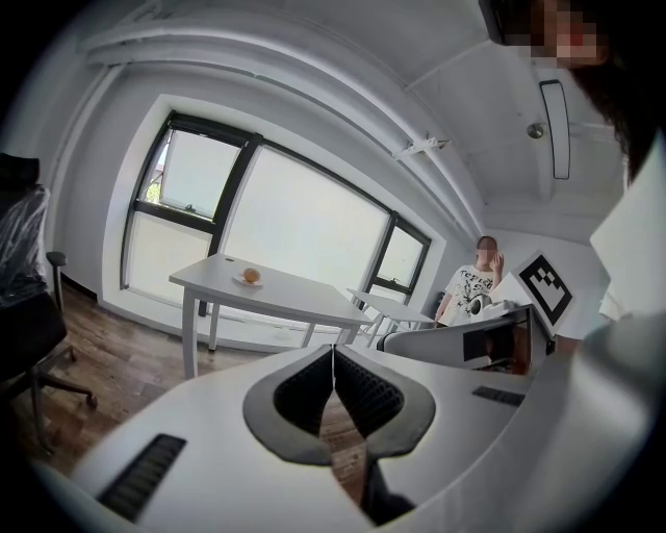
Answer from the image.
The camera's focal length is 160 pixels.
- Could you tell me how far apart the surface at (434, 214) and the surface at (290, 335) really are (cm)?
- 225.3 centimeters
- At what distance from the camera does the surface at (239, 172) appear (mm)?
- 1057 millimeters
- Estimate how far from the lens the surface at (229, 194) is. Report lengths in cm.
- 106.5 centimeters
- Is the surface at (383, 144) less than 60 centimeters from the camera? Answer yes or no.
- no
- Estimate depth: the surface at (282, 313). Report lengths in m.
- 0.596 meters
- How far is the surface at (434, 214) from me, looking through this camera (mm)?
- 1779 millimeters
